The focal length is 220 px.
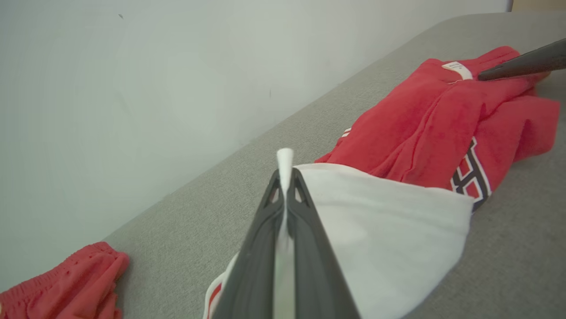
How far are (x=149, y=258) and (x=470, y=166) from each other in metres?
0.320

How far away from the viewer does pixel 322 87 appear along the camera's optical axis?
0.577 m

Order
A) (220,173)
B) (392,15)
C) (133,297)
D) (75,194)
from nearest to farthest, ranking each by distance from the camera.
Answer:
(133,297) → (220,173) → (75,194) → (392,15)

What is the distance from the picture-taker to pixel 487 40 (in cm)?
37.9

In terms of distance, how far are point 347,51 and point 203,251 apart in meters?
0.578

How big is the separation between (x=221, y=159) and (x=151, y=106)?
0.590 ft

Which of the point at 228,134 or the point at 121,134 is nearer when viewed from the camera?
the point at 121,134

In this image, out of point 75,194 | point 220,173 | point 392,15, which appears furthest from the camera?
point 392,15

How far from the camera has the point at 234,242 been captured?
207 mm

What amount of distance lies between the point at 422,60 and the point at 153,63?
502mm

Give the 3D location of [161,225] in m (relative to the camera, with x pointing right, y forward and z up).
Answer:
(-0.155, 0.279, -0.094)

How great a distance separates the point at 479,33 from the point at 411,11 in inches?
10.51

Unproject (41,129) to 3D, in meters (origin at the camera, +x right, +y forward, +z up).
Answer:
(-0.410, 0.352, 0.041)

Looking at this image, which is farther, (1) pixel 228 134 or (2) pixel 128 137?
(1) pixel 228 134

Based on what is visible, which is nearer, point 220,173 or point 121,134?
point 220,173

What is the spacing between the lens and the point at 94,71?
0.361 meters

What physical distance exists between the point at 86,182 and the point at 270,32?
1.582 feet

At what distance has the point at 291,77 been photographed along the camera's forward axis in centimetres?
53.0

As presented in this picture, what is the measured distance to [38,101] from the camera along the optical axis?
0.338m

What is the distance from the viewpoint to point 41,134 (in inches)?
13.90

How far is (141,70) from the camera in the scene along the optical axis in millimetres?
391

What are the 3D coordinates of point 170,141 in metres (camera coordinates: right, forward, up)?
(-0.230, 0.450, 0.025)

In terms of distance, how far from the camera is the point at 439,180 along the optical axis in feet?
0.509
